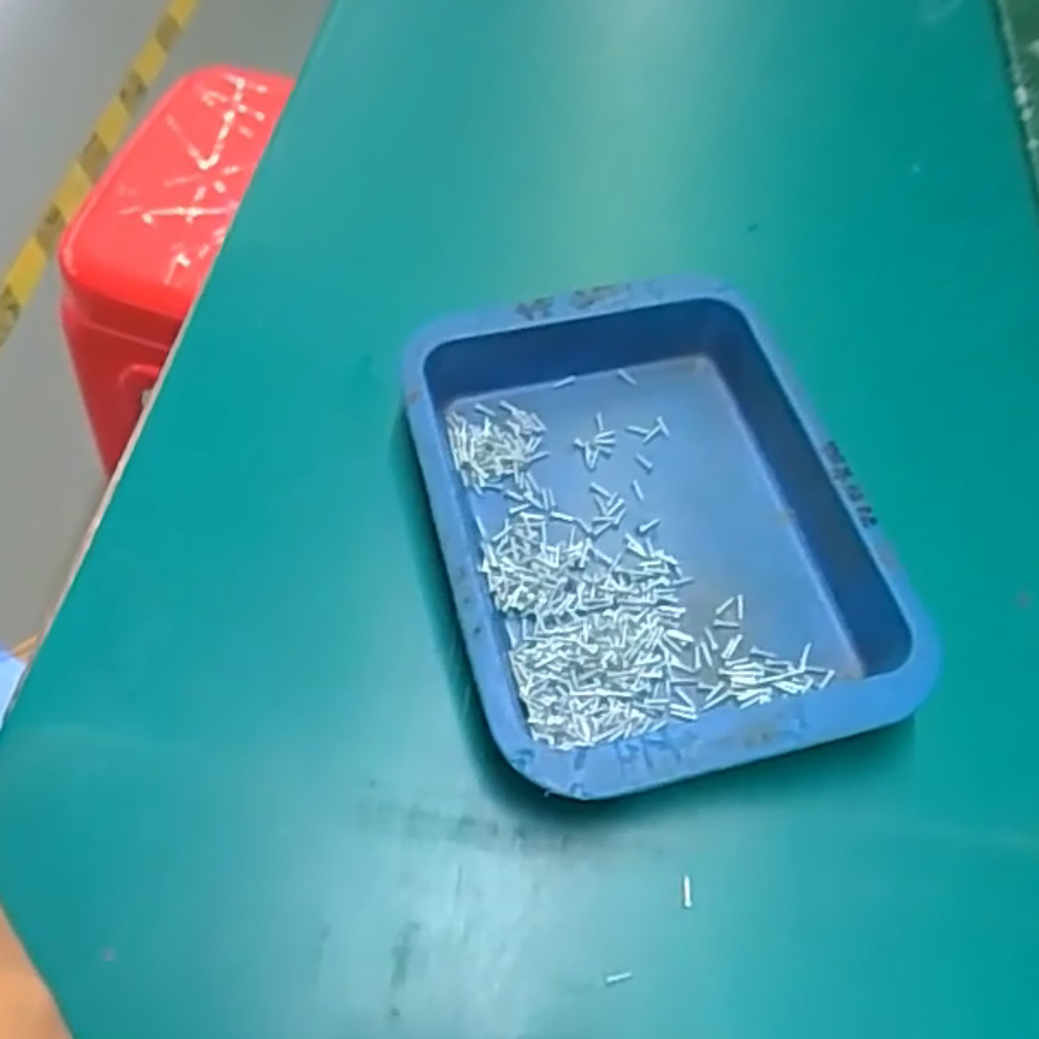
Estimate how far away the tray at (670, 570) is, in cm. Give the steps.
Opposite edges: (608, 284), (732, 766)
Physical size ≈ 14.5 cm
Size in the image = √((732 - 608)² + (766 - 284)²) = 498 px
Focal length ≈ 960 px
Distance from the camera = focal length · physical size / size in the image = 960 · 14.5 / 498 = 28.0 cm
